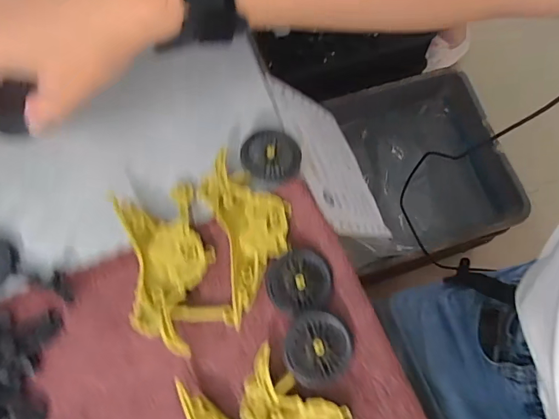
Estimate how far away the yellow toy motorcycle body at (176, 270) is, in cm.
25.3
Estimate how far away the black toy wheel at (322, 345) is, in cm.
23.9
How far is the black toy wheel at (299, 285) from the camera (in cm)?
25.3
